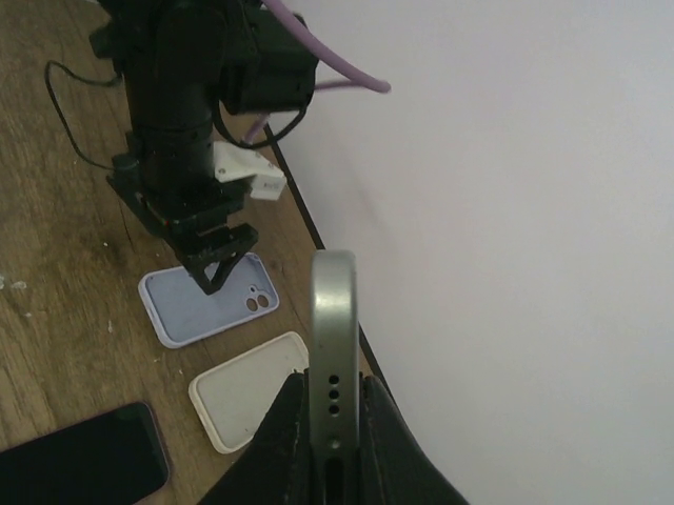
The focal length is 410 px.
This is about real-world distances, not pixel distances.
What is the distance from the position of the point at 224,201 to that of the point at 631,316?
1.335ft

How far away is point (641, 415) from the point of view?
415mm

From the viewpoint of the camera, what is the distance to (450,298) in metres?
0.526

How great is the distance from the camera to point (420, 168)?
1.729 feet

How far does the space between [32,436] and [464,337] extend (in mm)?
445

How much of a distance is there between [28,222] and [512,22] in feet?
1.676

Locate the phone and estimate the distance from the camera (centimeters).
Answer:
(334, 337), 7.2 centimeters

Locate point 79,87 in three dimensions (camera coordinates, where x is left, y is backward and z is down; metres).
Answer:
(0.273, -0.434, -0.176)

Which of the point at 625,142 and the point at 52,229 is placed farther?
the point at 625,142

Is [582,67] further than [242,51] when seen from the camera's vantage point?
Yes

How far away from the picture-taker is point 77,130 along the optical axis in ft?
1.347

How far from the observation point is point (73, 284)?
345 millimetres

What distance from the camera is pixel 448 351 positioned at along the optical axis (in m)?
0.537

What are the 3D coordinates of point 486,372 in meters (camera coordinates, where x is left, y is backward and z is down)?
(-0.188, -0.509, 0.150)

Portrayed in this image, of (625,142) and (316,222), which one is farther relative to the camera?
(316,222)

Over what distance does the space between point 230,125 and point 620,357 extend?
55.4 centimetres

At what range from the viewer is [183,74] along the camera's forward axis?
228 mm

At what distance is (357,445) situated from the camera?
2.74 inches
